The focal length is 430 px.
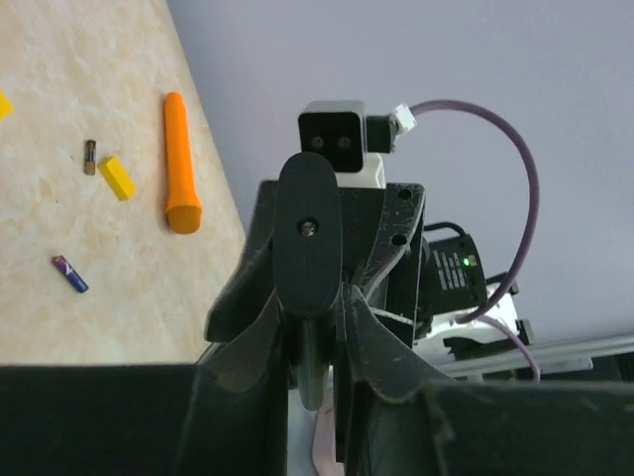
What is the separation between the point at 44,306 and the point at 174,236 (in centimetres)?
24.6

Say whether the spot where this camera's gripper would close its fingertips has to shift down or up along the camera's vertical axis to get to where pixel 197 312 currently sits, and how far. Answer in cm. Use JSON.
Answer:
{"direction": "down", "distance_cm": 9.2}

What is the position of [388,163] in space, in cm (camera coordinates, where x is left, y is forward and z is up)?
(-13.9, 82.8, 14.5)

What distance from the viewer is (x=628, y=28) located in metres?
0.699

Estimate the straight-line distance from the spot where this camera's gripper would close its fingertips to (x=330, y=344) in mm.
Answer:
40

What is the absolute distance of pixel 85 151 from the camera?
48.9 centimetres

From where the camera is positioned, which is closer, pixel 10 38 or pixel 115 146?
pixel 10 38

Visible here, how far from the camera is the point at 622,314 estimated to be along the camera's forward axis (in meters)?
0.832

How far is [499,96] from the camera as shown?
76.1 centimetres

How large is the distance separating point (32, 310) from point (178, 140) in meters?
0.342

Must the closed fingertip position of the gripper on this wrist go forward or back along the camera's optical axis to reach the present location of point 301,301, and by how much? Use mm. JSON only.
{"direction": "back", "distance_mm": 58}

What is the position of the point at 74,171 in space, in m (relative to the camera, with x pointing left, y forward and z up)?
(0.265, 0.467, 0.073)

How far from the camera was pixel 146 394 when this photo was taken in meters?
0.034

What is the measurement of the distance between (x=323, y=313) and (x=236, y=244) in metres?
0.741

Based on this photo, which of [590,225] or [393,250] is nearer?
[393,250]

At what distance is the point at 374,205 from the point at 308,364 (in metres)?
0.152

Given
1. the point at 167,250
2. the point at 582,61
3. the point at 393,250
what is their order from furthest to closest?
1. the point at 582,61
2. the point at 167,250
3. the point at 393,250

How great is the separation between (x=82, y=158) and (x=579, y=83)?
2.567 feet

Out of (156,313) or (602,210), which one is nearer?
(156,313)

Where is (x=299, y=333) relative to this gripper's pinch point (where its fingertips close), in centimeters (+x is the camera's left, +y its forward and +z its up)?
(0.5, -5.1, -0.3)

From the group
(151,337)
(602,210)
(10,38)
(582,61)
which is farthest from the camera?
(602,210)

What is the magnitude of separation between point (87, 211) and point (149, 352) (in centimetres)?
18.0

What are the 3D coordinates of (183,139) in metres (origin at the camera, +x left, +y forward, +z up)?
(0.203, 0.651, 0.150)

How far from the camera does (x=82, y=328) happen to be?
16.89 inches

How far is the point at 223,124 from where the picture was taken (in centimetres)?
86.3

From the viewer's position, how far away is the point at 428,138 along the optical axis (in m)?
0.803

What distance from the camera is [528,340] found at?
501mm
